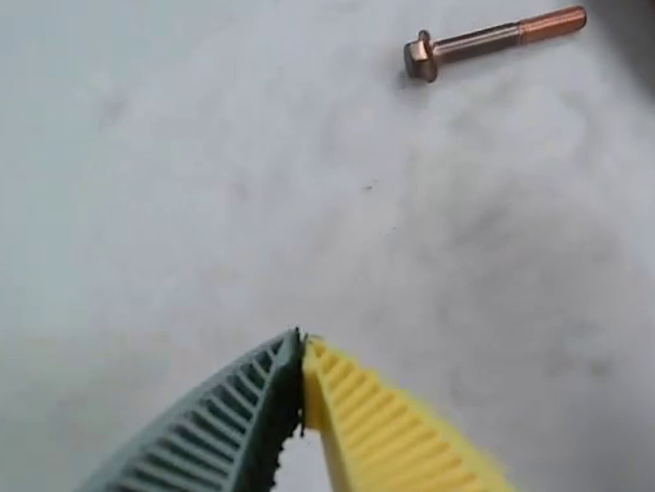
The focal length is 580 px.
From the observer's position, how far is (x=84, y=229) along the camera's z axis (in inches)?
9.70

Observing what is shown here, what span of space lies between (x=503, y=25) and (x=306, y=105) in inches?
3.37

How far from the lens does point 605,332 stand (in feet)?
0.699

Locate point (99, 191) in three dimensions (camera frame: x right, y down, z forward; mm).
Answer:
(-96, -23, 248)

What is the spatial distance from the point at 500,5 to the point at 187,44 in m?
0.134

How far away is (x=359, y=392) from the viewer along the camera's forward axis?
0.360 ft

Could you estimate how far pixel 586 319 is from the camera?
215mm

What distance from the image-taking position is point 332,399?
0.110 metres

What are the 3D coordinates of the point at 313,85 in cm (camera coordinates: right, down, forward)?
(-0.6, -6.8, 24.4)

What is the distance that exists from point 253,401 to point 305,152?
14.9 centimetres

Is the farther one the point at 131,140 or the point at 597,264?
the point at 131,140

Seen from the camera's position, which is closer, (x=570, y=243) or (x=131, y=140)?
(x=570, y=243)

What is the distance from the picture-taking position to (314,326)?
0.745 feet

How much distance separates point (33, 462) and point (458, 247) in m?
0.184

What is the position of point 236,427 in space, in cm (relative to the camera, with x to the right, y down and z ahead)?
(-1.5, 3.0, 9.8)

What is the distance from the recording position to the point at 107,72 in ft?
0.846

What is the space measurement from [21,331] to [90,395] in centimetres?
4.0

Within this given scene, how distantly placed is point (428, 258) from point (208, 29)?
0.455 ft

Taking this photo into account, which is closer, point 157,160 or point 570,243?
point 570,243

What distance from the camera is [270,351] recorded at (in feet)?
0.391

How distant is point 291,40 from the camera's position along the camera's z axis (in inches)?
9.79
